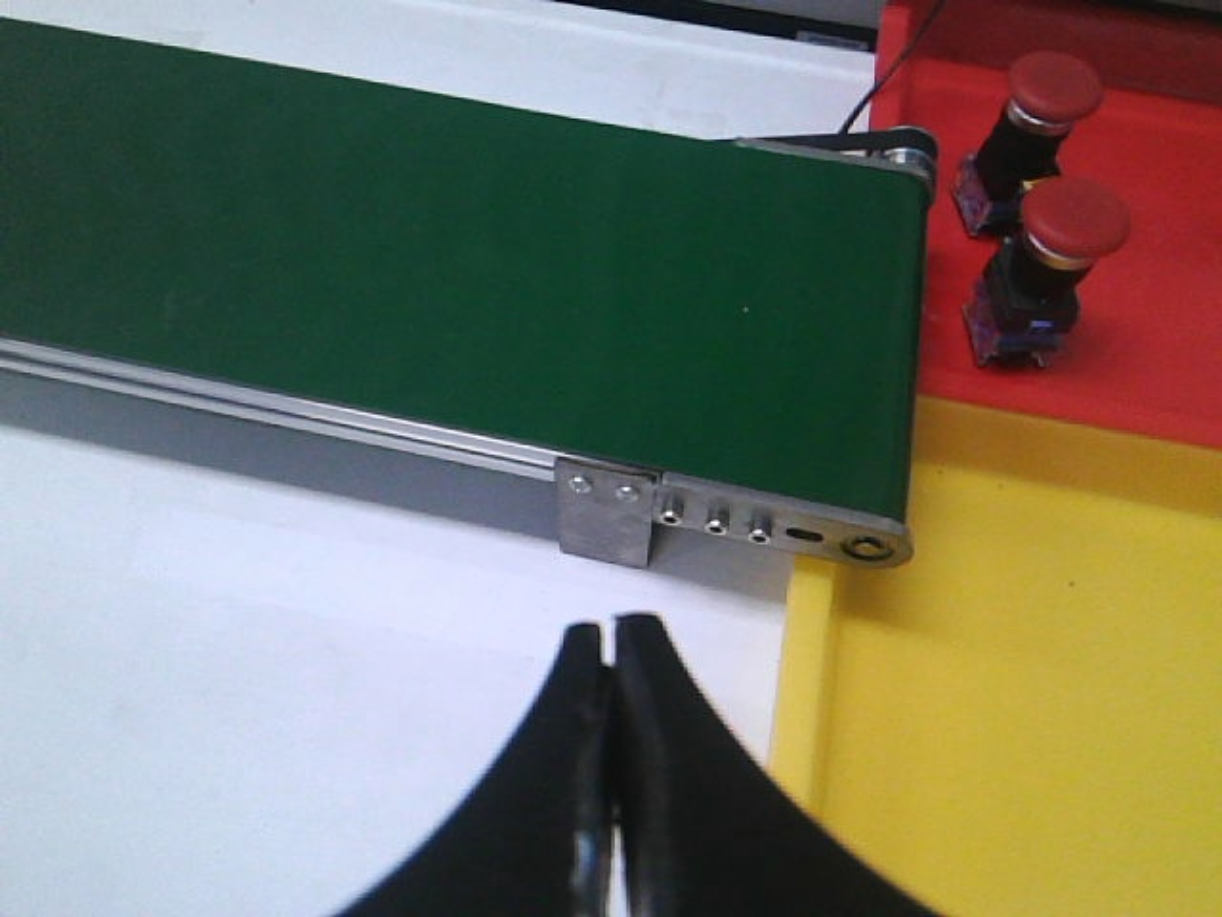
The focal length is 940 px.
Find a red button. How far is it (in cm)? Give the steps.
Location: (1054, 86)
Endpoints: (1011, 87), (1102, 87)
Apparent size = 1102 - 1011 = 91 px
Real size ≈ 3.6 cm
Depth = focal length × real size / apparent size = 940 × 3.6 / 91 = 37.2 cm
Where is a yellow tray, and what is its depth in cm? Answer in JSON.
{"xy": [999, 705], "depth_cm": 32.7}
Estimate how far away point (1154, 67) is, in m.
0.478
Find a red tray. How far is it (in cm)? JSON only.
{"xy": [1138, 363], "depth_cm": 40.3}
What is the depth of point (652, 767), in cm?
8.1
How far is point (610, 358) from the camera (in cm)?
31.8
